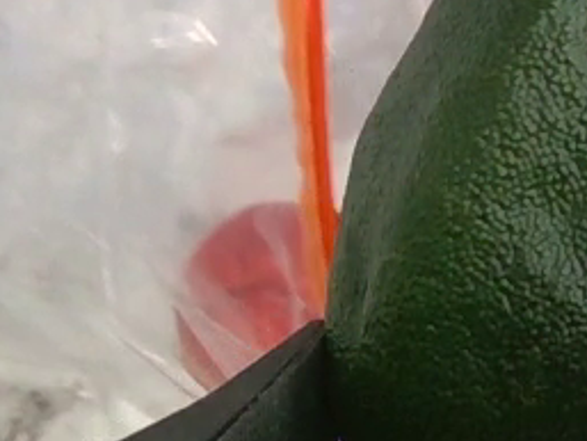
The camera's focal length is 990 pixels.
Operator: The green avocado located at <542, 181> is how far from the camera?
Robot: Approximately 106 mm.
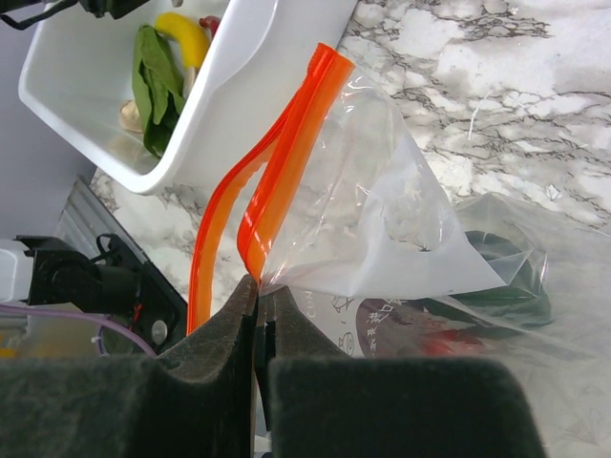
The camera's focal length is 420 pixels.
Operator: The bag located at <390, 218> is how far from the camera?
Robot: Approximately 138 mm.
